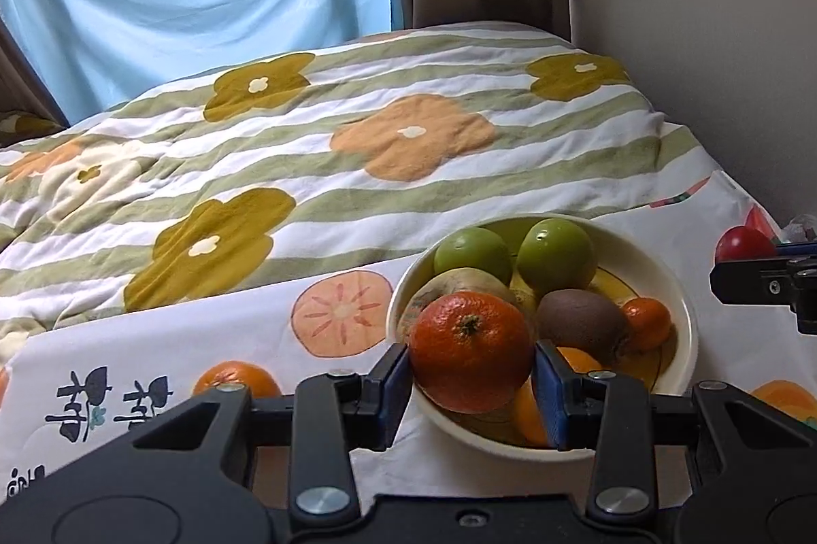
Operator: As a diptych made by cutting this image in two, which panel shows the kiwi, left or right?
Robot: right
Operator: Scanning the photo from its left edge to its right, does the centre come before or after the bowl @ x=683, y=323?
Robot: before
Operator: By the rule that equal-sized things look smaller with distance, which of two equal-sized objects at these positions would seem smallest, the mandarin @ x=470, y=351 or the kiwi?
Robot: the kiwi
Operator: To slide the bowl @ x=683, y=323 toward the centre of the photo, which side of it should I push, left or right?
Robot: right
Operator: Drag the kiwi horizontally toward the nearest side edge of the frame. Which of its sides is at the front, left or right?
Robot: right
